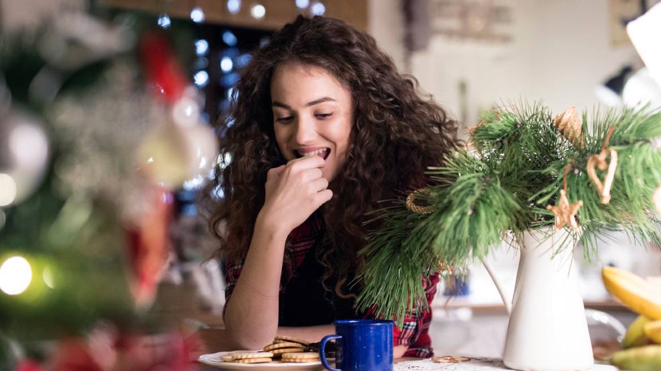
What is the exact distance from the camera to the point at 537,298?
116cm

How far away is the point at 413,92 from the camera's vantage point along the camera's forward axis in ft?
6.12

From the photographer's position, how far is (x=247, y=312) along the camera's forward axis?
1.52 meters

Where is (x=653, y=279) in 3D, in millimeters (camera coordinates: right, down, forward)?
(391, 115, 994)

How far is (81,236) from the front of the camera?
0.43 metres

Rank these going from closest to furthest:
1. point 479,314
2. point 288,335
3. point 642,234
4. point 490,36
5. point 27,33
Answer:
point 27,33 → point 642,234 → point 288,335 → point 479,314 → point 490,36

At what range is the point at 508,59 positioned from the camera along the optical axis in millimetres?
4995

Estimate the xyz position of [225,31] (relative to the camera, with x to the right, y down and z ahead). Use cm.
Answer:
(-50, -73, 389)

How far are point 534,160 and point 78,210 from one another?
2.72 feet

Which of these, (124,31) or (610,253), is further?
(610,253)

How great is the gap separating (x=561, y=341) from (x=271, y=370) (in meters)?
0.42

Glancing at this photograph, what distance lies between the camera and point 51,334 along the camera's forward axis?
0.42m

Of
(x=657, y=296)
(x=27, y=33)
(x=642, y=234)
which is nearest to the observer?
(x=27, y=33)

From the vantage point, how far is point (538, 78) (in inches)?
197

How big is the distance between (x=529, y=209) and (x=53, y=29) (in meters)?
0.85

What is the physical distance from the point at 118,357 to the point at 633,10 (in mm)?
4524

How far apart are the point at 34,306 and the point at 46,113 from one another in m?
0.10

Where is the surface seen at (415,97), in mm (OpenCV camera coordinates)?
(193, -200, 1863)

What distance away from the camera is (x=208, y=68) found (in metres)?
3.75

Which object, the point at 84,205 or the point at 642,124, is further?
the point at 642,124

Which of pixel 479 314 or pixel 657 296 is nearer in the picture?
pixel 657 296

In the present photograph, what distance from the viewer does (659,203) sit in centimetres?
98

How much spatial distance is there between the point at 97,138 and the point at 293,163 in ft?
3.70
